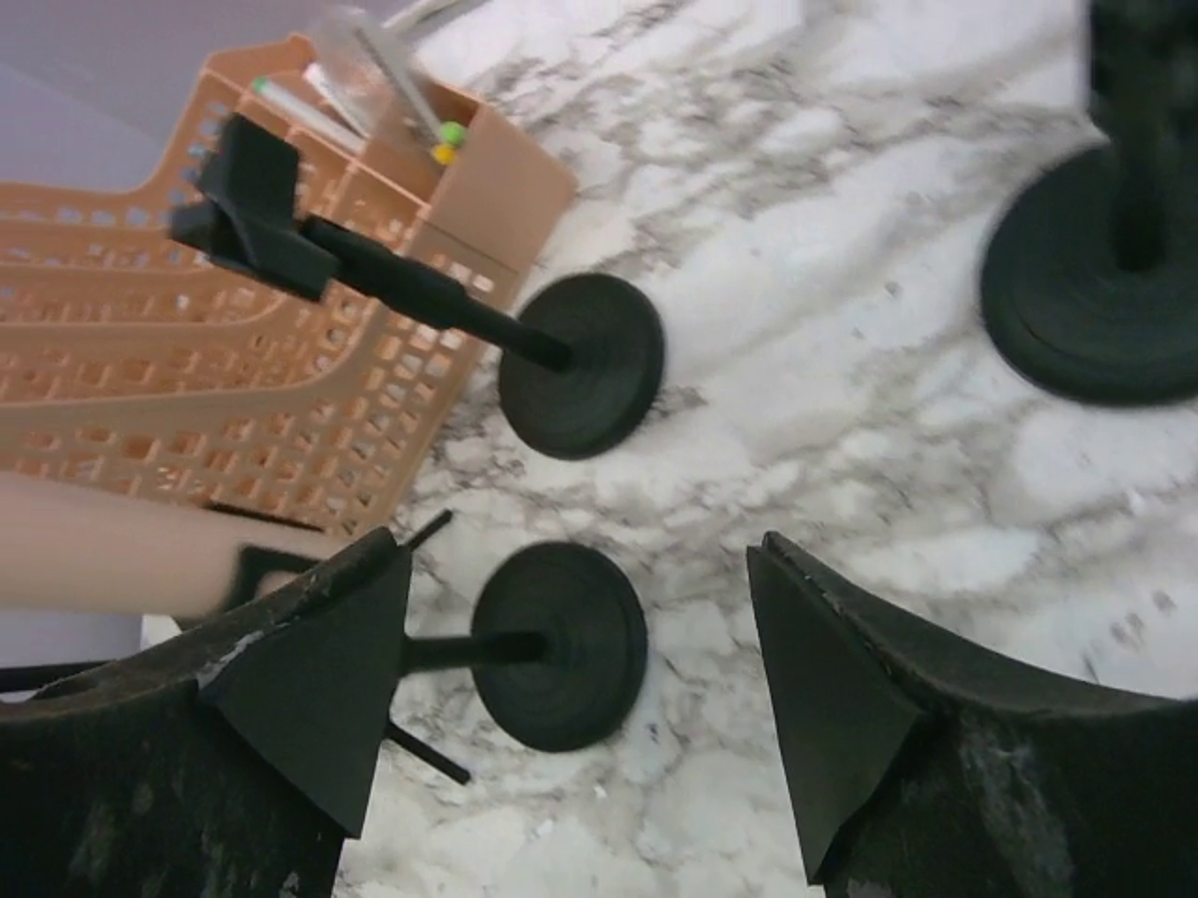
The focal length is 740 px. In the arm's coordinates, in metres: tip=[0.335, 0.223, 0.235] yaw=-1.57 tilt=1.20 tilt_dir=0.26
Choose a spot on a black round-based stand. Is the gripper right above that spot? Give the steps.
Black round-based stand: at (575, 410)
Spot straight below the gripper: (860, 598)
Error right in the picture ≈ -0.139 m
Error up in the picture ≈ 0.107 m
Picture right, in the arm's axes = (cos(yaw), sin(yaw)) = (cos(-1.57), sin(-1.57)) = (0.001, -1.000)
Picture up, in the arm's axes = (-sin(yaw), cos(yaw)) = (1.000, 0.001)
Move = error right × picture right + error up × picture up = -0.139 × (0.001, -1.000) + 0.107 × (1.000, 0.001) = (0.107, 0.139) m
Target = tip + move = (0.335, 0.223) + (0.107, 0.139) = (0.442, 0.362) m
Length of the move = √(0.107² + 0.139²) = 0.175 m
Lined up (within 0.02 m)? 0.175 ≥ 0.02, so no
